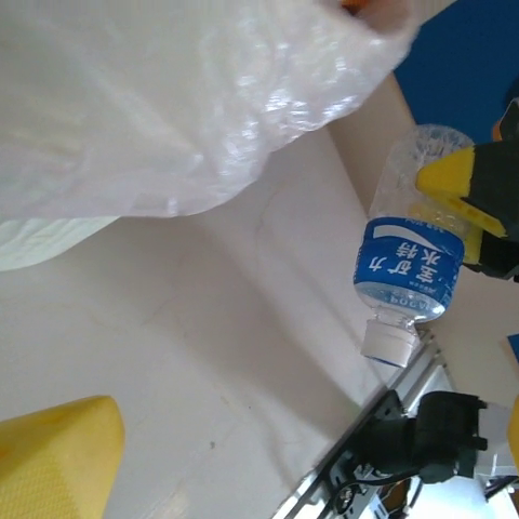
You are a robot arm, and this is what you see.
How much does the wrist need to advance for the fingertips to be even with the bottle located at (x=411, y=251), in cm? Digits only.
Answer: 17
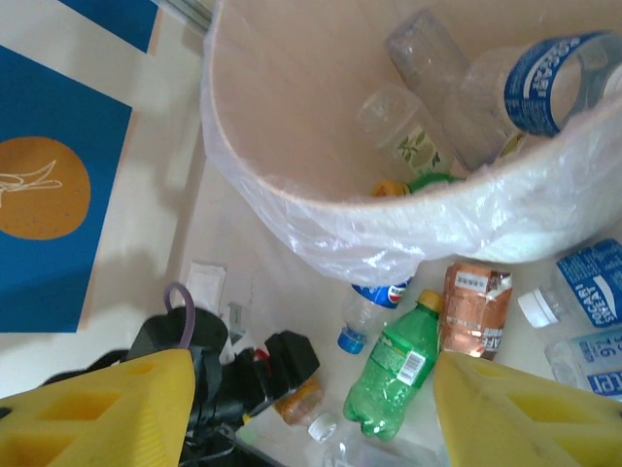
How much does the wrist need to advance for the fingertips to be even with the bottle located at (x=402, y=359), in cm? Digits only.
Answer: 21
